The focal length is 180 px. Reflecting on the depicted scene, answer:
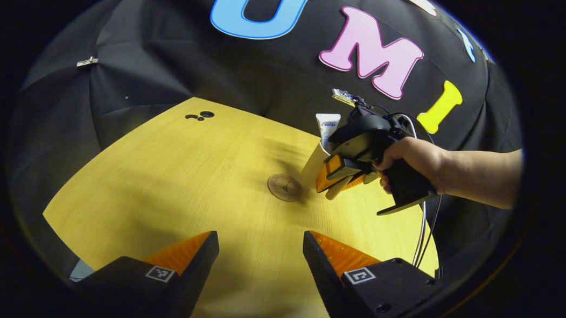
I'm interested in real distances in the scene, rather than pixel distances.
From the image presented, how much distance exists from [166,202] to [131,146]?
0.206m

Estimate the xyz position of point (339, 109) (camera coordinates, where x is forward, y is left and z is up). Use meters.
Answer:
(0.598, -0.215, 0.208)

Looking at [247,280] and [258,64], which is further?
[258,64]

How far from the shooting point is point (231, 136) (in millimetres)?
481

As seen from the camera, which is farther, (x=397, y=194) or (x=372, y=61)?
(x=372, y=61)

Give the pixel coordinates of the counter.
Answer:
(178,176)

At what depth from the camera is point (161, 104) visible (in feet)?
1.818

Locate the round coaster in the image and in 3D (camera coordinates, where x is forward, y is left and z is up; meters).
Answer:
(284, 186), at (0.395, -0.004, -0.074)

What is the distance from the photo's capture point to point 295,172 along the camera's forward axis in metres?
0.459

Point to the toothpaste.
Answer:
(327,127)

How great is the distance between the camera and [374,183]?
23.07 inches

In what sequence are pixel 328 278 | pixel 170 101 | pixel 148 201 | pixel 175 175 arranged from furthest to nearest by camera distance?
1. pixel 170 101
2. pixel 175 175
3. pixel 148 201
4. pixel 328 278

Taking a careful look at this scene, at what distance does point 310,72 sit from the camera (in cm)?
51.0

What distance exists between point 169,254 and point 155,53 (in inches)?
28.79

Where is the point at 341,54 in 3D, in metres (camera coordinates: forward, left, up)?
(0.445, -0.202, 0.387)

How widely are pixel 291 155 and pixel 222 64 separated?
44.0cm

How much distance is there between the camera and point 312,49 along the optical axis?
1.469 ft

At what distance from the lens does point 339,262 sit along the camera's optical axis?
0.094m

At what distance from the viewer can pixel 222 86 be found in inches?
22.51

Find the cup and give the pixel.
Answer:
(313, 168)

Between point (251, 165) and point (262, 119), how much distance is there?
0.310 metres
